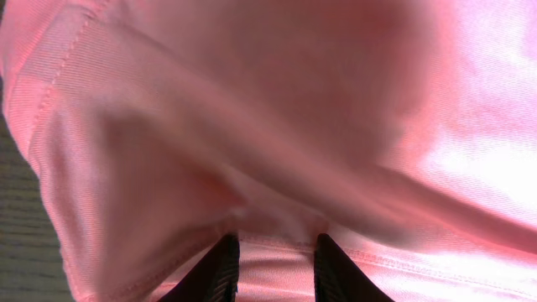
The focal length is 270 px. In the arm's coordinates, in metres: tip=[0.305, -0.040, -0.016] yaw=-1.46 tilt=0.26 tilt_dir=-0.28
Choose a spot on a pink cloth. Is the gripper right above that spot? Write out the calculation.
Pink cloth: pixel (284, 121)
Spot straight below the gripper: (268, 248)
Error right in the picture ≈ 0.006 m
Error up in the picture ≈ 0.045 m
Picture right, in the arm's axes = (cos(yaw), sin(yaw)) = (cos(-1.46), sin(-1.46)) = (0.111, -0.994)
Picture up, in the arm's axes = (-sin(yaw), cos(yaw)) = (0.994, 0.111)
Move = error right · picture right + error up · picture up = 0.006 · (0.111, -0.994) + 0.045 · (0.994, 0.111) = (0.045, -0.001) m
Goal = tip + move = (0.305, -0.040) + (0.045, -0.001) = (0.350, -0.041) m
Distance to move = √(0.045² + (-0.001)²) = 0.045 m
Lined up (within 0.02 m)? 0.045 ≥ 0.02, so no
